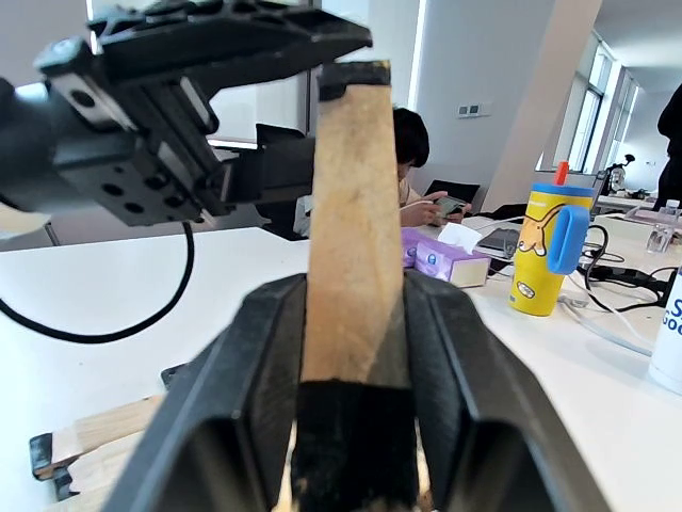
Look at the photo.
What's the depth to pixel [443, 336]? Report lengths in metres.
0.063 metres
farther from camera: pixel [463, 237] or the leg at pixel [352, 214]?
Pixel [463, 237]
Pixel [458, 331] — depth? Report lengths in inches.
2.5 inches
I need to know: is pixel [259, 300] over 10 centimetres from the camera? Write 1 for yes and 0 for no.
0
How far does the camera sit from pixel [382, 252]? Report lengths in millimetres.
94 millimetres
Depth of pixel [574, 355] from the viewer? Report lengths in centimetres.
41.7 centimetres
